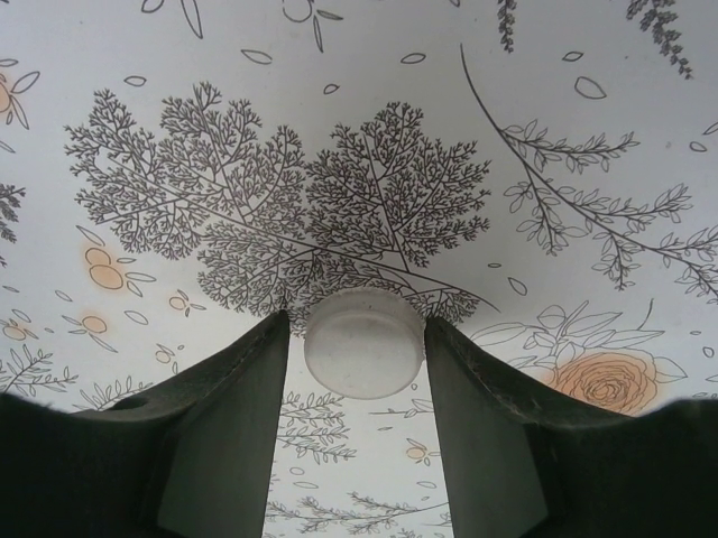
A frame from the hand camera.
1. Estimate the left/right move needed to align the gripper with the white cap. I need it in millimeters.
right: 3mm
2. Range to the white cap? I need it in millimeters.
~142mm
